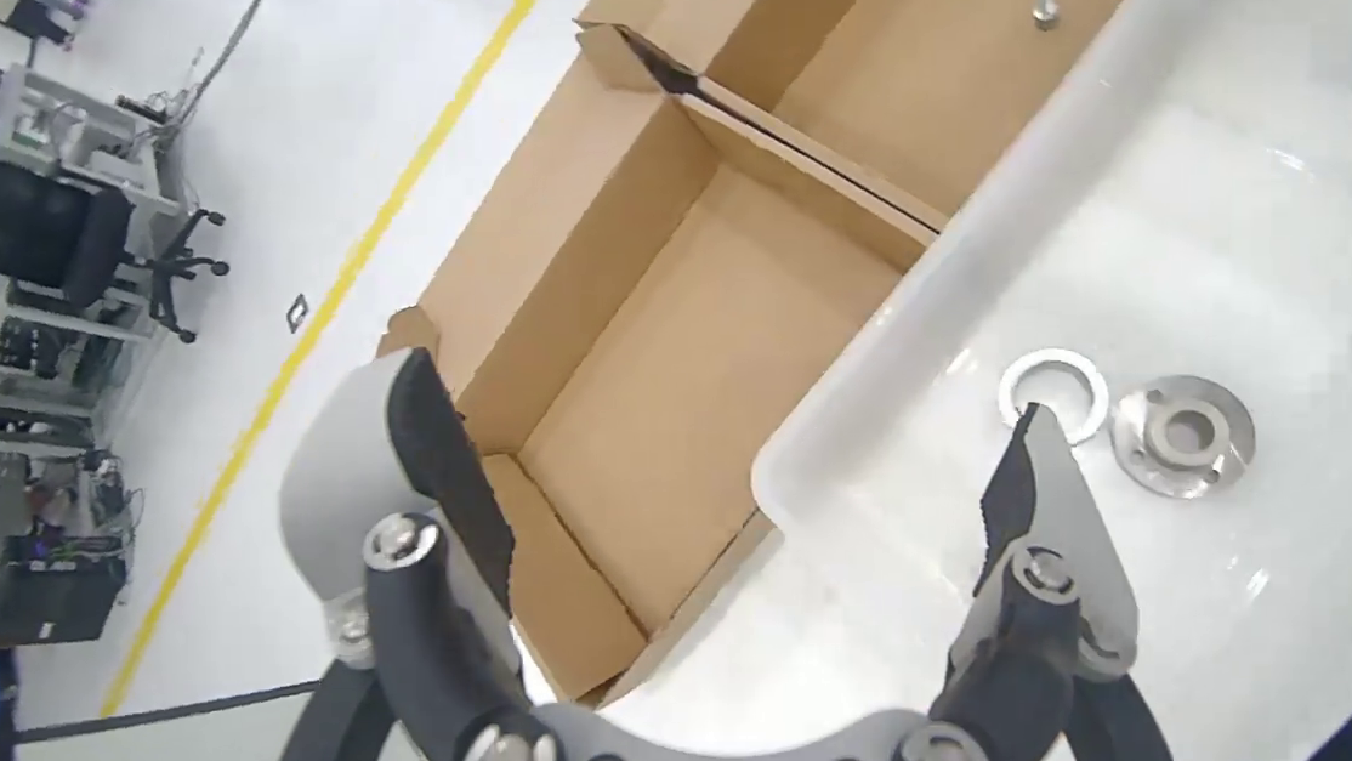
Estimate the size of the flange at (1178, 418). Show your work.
Actual size ≈ 5.6 cm
Edge pixels: (1168, 376), (1198, 497)
Apparent size = √((1198 - 1168)² + (497 - 376)²) = 125 px
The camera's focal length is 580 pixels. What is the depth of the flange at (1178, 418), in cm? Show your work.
Distance from the camera = focal length × actual size / apparent size = 580 × 5.6 / 125 = 26.0 cm
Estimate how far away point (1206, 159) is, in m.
0.280
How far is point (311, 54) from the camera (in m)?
2.495
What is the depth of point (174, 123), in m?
3.134
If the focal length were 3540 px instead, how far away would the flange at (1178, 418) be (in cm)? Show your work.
Distance from the camera = focal length × actual size / apparent size = 3540 × 5.6 / 125 = 158.6 cm
